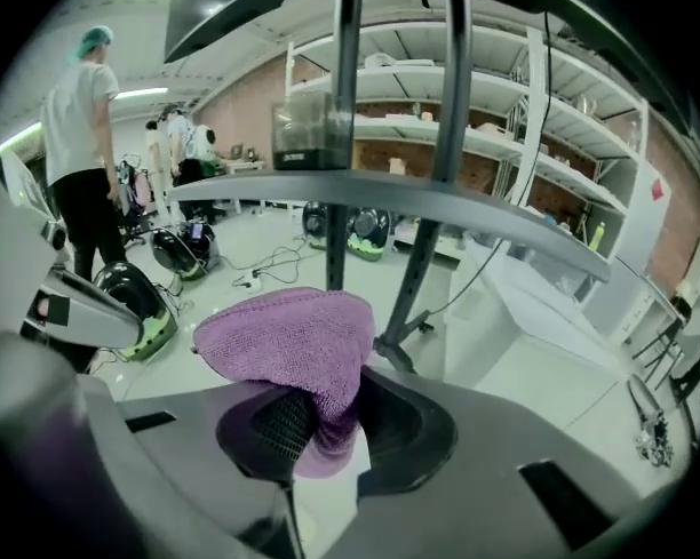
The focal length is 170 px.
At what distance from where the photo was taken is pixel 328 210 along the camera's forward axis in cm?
35.4

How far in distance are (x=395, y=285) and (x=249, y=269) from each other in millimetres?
992

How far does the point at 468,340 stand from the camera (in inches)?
20.25

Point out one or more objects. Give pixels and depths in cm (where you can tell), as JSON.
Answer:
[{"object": "TV stand", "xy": [375, 192]}, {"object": "purple cloth", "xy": [295, 342], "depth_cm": 7.6}]

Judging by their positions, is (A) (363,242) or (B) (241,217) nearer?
(A) (363,242)

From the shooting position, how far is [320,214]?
1195 millimetres

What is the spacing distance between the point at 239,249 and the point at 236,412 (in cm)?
160.7

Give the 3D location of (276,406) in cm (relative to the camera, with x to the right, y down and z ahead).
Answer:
(-3.2, 5.6, 6.2)

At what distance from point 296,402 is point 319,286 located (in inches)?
37.56

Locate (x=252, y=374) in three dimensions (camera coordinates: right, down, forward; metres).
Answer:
(-0.047, 0.046, 0.070)

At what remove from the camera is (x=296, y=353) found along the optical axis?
2.89 inches

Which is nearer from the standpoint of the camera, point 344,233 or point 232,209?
point 344,233

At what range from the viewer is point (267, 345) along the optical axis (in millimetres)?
73

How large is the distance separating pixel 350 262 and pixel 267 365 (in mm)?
1231

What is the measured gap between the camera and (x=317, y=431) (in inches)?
3.47

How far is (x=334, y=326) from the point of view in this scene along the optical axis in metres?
0.088

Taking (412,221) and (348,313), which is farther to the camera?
(412,221)

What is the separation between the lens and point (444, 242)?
4.284ft
